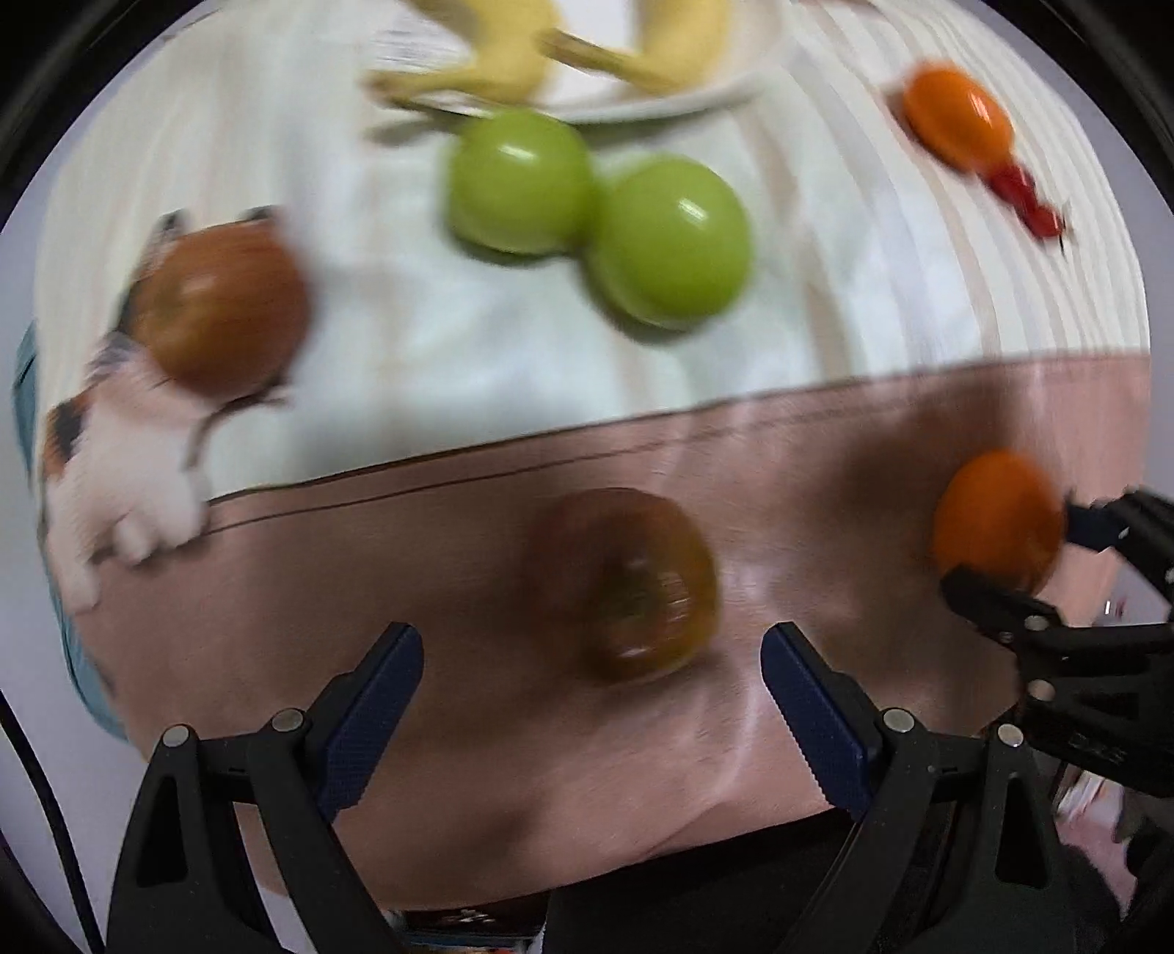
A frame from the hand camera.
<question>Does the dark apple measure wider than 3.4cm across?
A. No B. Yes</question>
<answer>B</answer>
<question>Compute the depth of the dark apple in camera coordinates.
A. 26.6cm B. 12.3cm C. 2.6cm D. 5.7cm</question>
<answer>B</answer>
